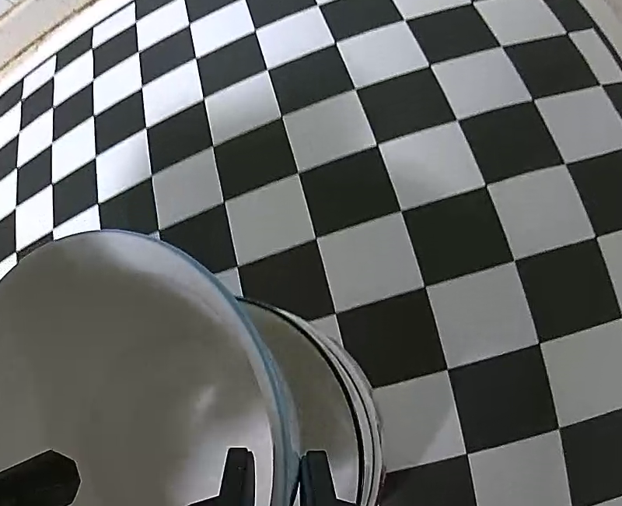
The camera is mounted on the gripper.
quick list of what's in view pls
pale round dishes, checkered surface, dark gripper fingers
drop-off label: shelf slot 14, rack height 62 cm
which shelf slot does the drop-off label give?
The label gives shelf slot 14.
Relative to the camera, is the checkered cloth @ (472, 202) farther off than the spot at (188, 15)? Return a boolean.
False
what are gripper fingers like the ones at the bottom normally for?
They're used to grasp and hold objects.
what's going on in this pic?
Dark gripper fingers are at the rim of a pale round dish with a blue edge, next to other round dishes on a black and white checkered surface.
